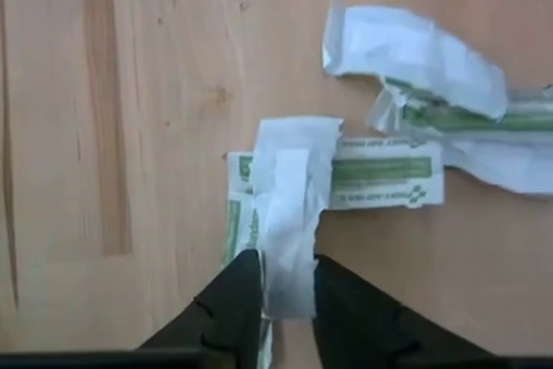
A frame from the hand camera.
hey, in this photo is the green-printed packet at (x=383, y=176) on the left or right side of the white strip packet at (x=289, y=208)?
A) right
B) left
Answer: A
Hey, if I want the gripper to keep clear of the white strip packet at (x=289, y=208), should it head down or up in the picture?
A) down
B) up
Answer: A
